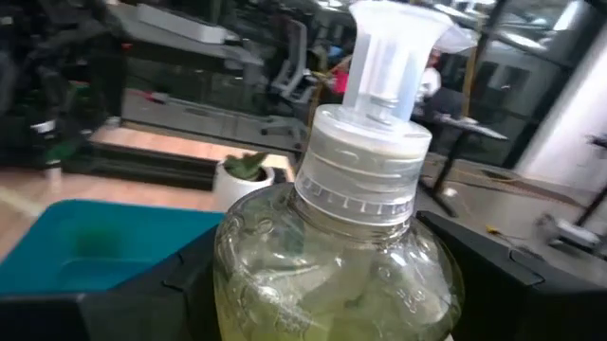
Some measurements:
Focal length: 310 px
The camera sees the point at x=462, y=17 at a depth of 128in.
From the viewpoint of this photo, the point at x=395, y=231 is 3in away.
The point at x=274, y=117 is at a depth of 137in.
